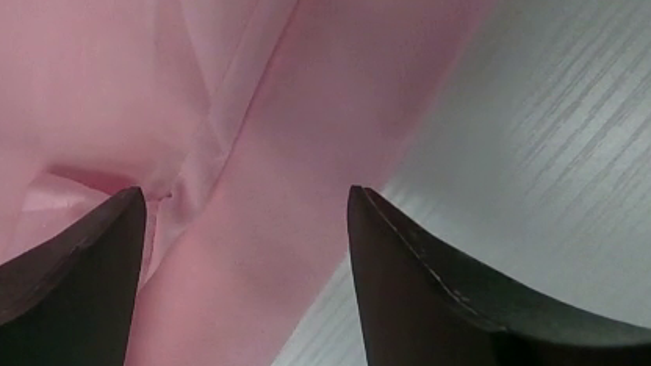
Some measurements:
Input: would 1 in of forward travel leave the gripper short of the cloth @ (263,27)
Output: yes
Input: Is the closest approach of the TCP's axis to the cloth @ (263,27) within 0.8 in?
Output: yes
